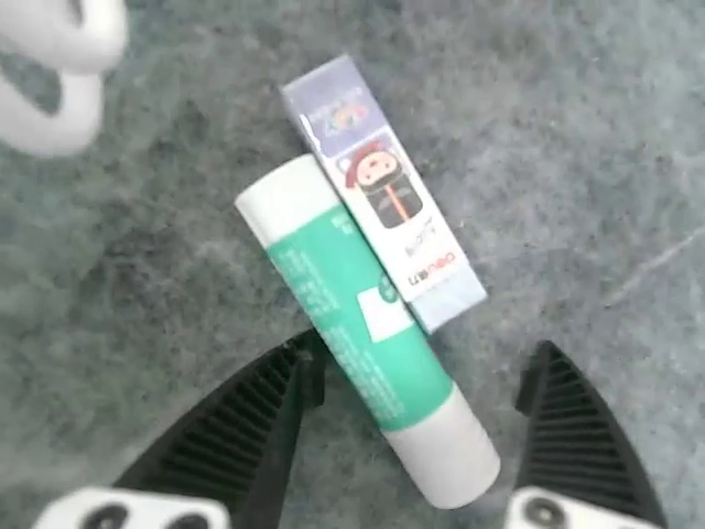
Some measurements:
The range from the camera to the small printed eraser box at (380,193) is 10.8 cm.
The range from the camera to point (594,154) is 12.7 cm.
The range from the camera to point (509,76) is 12.4 cm.
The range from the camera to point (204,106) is 11.4 cm.
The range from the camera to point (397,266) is 10.8 cm.
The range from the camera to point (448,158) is 12.2 cm.
